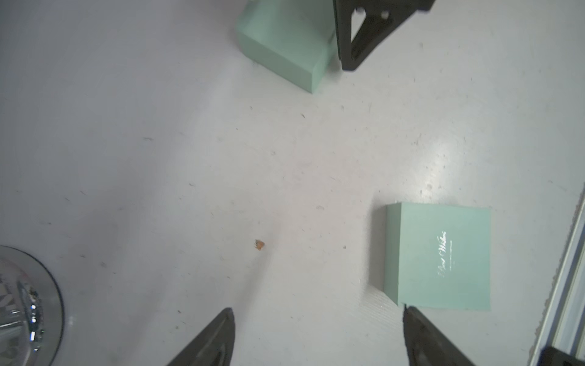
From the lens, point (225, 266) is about 22.3 cm away.
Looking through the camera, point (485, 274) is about 19.3 cm away.
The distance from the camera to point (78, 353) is 21.3 cm.
